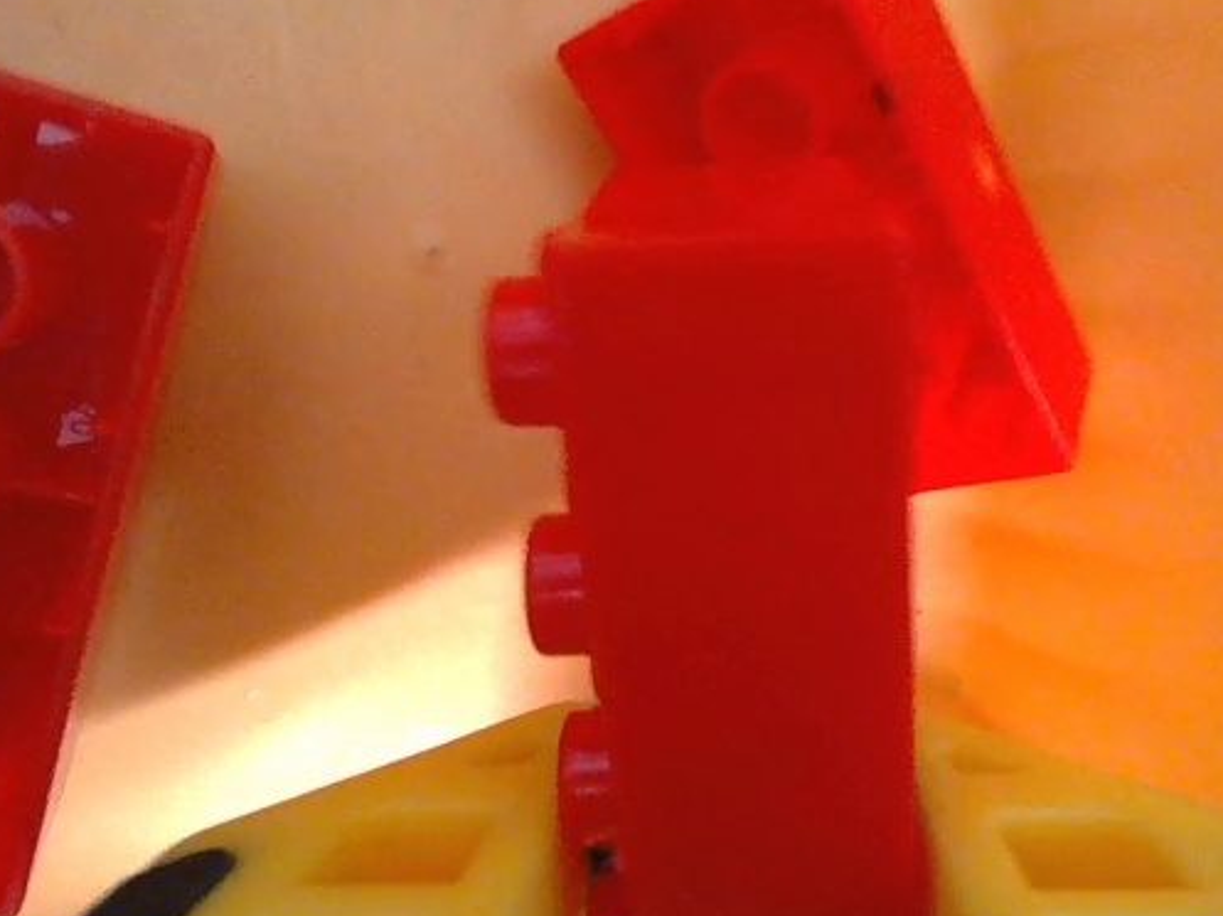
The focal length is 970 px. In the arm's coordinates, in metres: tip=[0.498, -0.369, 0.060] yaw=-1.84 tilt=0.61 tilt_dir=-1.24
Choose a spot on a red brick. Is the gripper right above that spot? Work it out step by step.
Red brick: pixel (746, 542)
Going straight down, the gripper lands at: (620, 647)
Gap right in the image ≈ -0.016 m (as if seen from straight overhead; perspective puts the point's pixel right of the landing spot)
Gap up in the image ≈ 0.030 m
Image right, in the arm's axes = (cos(yaw), sin(yaw)) = (cos(-1.84), sin(-1.84)) = (-0.266, -0.964)
Image up, in the arm's axes = (-sin(yaw), cos(yaw)) = (0.964, -0.266)
Move = gap right × image right + gap up × image up = -0.016 × (-0.266, -0.964) + 0.030 × (0.964, -0.266) = (0.033, 0.007) m
New position = tip + move = (0.498, -0.369) + (0.033, 0.007) = (0.531, -0.362) m
Length of the move = √(0.033² + 0.007²) = 0.034 m
Lined up (within 0.02 m)? 0.034 ≥ 0.02, so no
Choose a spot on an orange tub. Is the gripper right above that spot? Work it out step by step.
Orange tub: pixel (340, 28)
Going straight down, the gripper lands at: (620, 647)
Gap right in the image ≈ -0.031 m
Gap up in the image ≈ 0.070 m
Image right, in the arm's axes = (cos(yaw), sin(yaw)) = (cos(-1.84), sin(-1.84)) = (-0.266, -0.964)
Image up, in the arm's axes = (-sin(yaw), cos(yaw)) = (0.964, -0.266)
Move = gap right × image right + gap up × image up = -0.031 × (-0.266, -0.964) + 0.070 × (0.964, -0.266) = (0.076, 0.011) m
New position = tip + move = (0.498, -0.369) + (0.076, 0.011) = (0.574, -0.358) m
Length of the move = √(0.076² + 0.011²) = 0.077 m
Lined up (within 0.02 m)? 0.077 ≥ 0.02, so no
